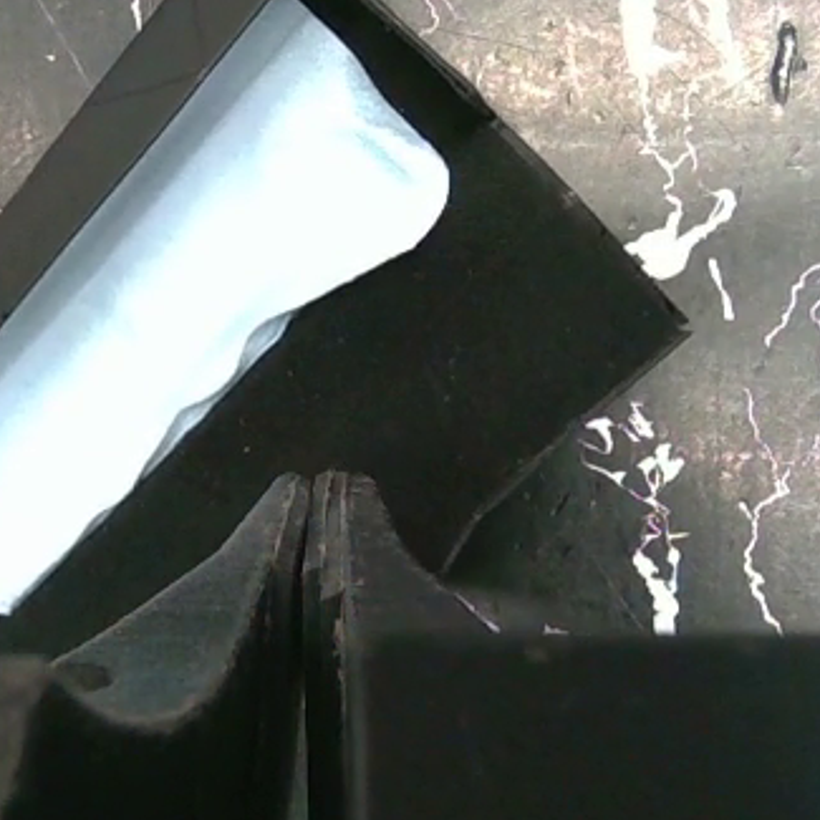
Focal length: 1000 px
### How far is the pale blue cloth at (165, 309) from my fingertips? (in centimetres) Digits only.
5.8

